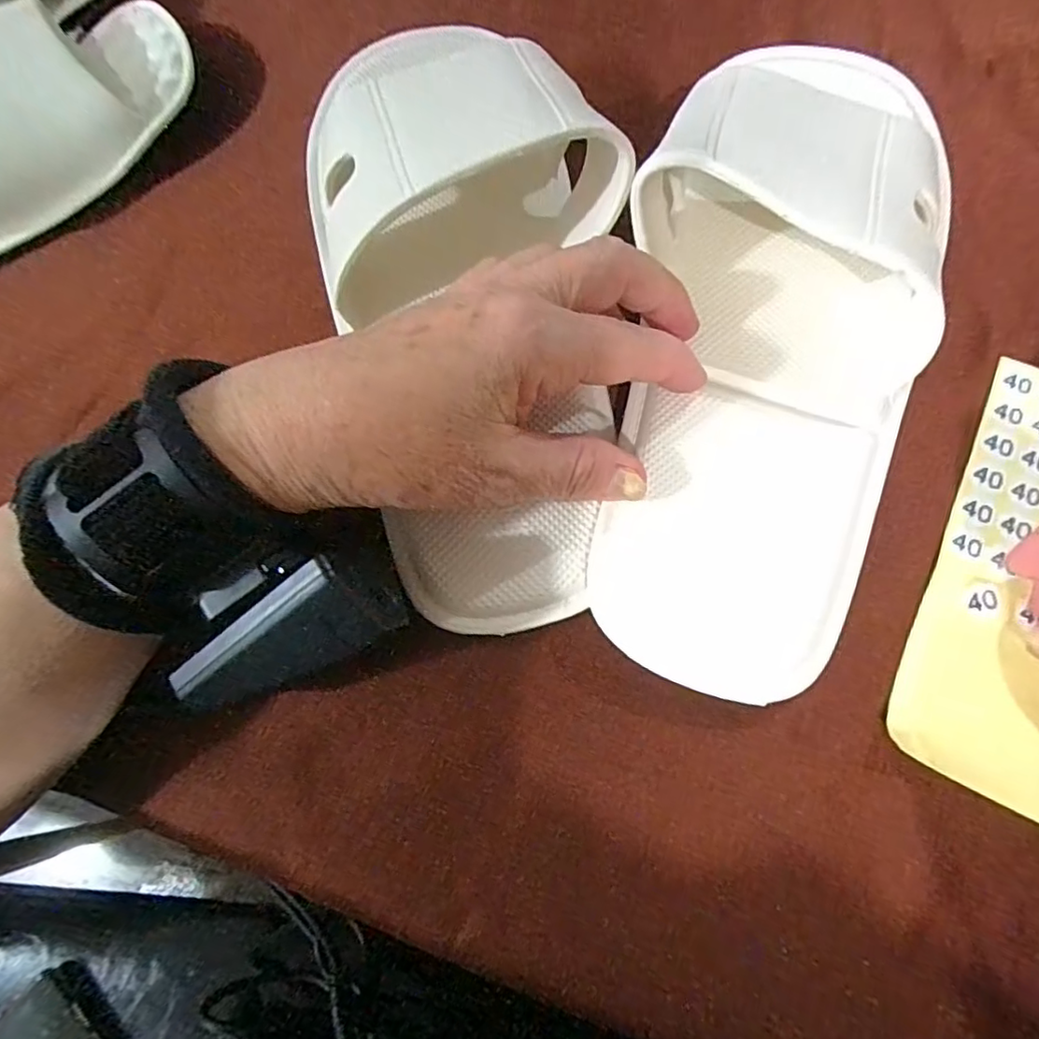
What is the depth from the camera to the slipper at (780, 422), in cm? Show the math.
Edge pixels: (813, 48), (736, 703)
True size across the line of sight ~ 23.1 cm
Apparent size = sqrt((813 - 736)**2 + (703 - 48)**2) = 660 px
Focal length ~ 590 px
Depth = focal length * true size / apparent size = 590 * 23.1 / 660 = 20.6 cm
